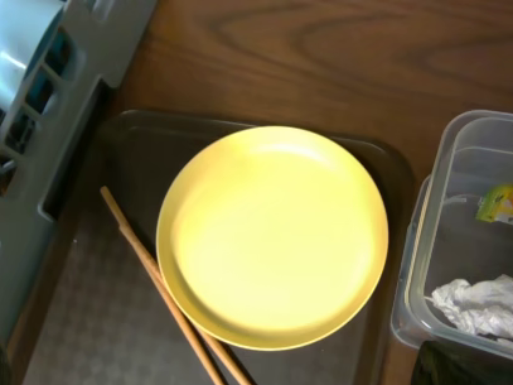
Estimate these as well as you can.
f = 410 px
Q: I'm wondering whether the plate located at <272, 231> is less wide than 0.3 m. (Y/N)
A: Y.
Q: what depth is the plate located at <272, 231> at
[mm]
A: 348 mm.
